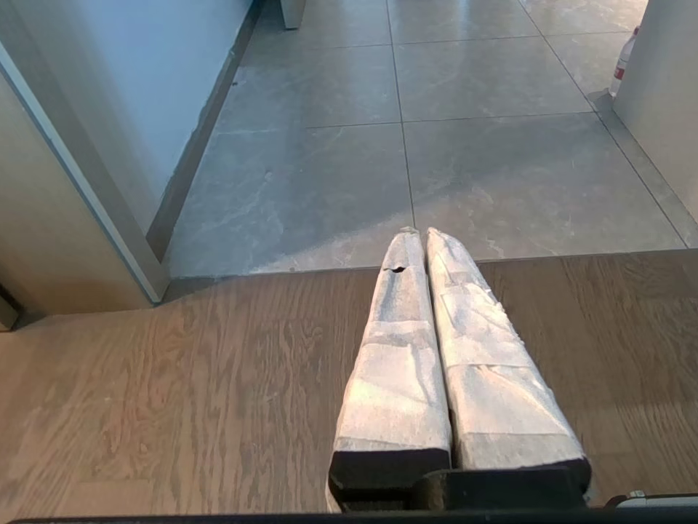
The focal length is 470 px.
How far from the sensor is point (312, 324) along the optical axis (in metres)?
0.947

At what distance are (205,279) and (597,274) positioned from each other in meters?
0.853

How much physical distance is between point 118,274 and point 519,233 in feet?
2.821

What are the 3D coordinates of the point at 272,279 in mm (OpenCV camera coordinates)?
(-166, 39, 1042)

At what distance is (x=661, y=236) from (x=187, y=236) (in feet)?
3.659

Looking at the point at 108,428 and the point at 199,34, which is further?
the point at 199,34

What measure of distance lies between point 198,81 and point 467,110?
83.4cm

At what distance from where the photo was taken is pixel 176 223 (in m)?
1.202

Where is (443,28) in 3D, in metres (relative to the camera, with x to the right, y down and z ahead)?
(0.396, -0.976, 1.952)

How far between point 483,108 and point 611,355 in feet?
3.051

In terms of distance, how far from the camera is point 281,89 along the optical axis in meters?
1.669

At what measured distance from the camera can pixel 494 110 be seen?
1460 millimetres

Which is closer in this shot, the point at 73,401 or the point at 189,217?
the point at 73,401

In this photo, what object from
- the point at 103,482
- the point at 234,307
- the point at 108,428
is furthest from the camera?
the point at 234,307

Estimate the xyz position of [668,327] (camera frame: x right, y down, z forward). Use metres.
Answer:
(0.620, 0.127, 0.860)

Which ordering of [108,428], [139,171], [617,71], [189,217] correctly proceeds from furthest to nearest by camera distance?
[617,71], [189,217], [139,171], [108,428]

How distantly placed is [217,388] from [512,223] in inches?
29.29

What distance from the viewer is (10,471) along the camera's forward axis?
794mm

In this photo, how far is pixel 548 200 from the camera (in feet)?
3.749

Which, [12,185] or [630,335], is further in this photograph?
[630,335]

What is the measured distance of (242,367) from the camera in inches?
35.11

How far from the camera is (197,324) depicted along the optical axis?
973 millimetres

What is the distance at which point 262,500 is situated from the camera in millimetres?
723
